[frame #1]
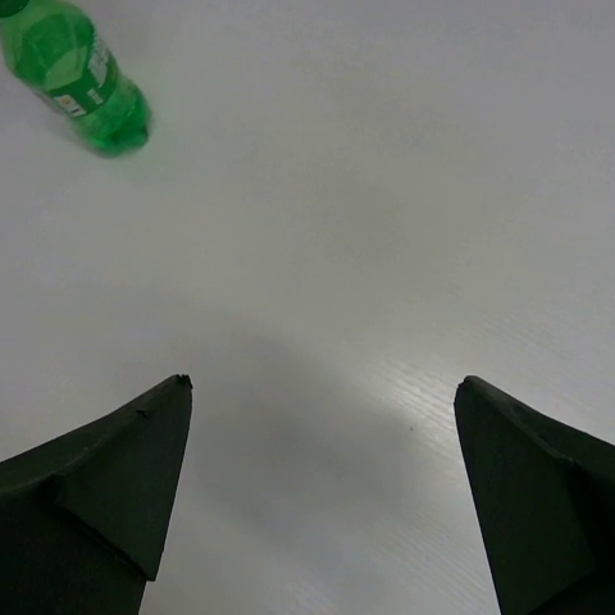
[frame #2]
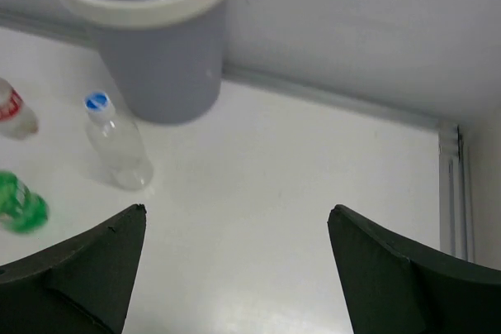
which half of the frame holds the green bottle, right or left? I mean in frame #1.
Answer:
Left
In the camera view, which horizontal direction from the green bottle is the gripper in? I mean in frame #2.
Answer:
Right
